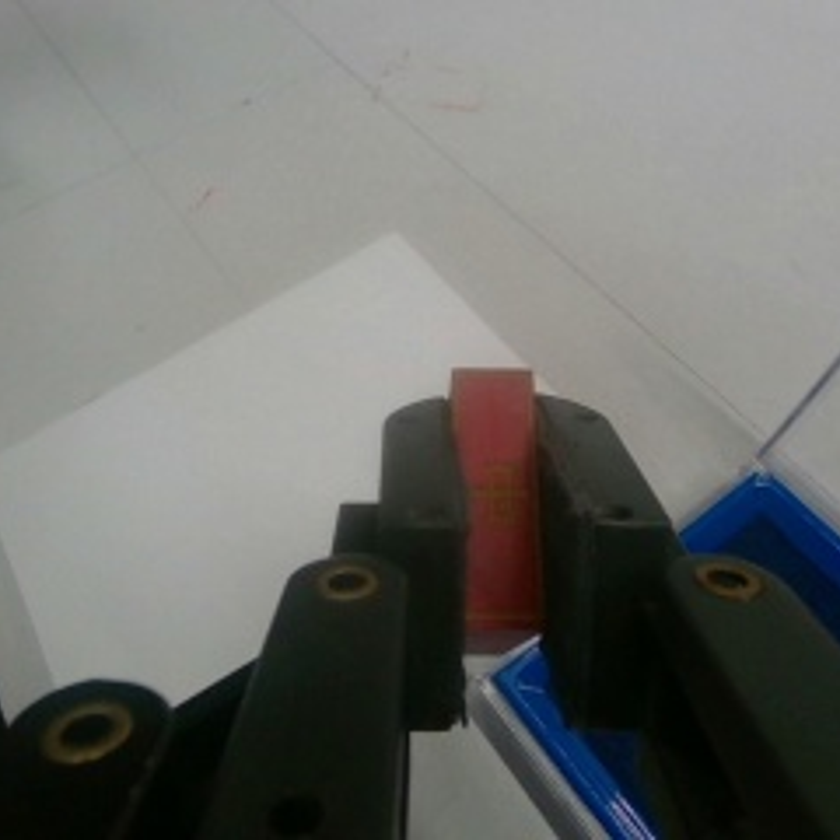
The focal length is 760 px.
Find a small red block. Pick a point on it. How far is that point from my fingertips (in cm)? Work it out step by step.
Where the fingertips would meet: pixel (482, 463), depth ≈ 11.2 cm
Small red block: pixel (495, 498), depth ≈ 9.5 cm
Forward = object depth - fingertip depth = 9.5 - 11.2 = -1.7 cm
Right of the fingertips ≈ 0.0 cm
Down from the fingertips ≈ 0.3 cm
Straight-line distance = √(forward² + right² + down²) = √((-1.7)² + 0.0² + 0.3²) = 1.7 cm
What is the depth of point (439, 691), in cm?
7.9
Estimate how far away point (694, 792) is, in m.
0.064
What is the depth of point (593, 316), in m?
0.230
